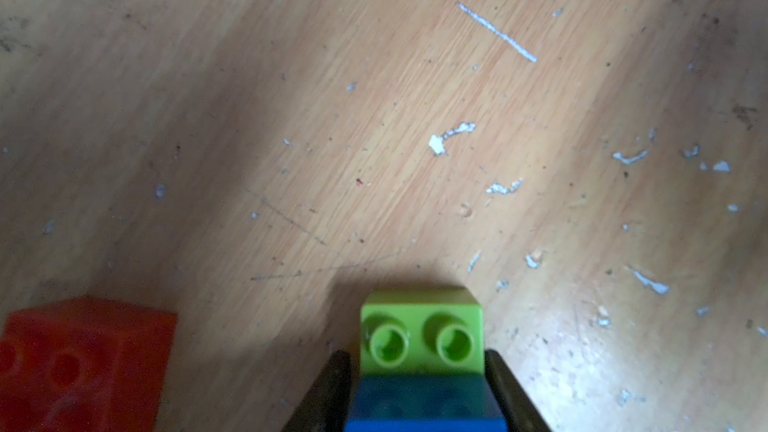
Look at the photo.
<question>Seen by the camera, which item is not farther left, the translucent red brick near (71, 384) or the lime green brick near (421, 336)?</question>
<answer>The lime green brick</answer>
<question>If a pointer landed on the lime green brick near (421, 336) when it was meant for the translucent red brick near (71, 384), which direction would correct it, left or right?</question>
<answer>Left</answer>
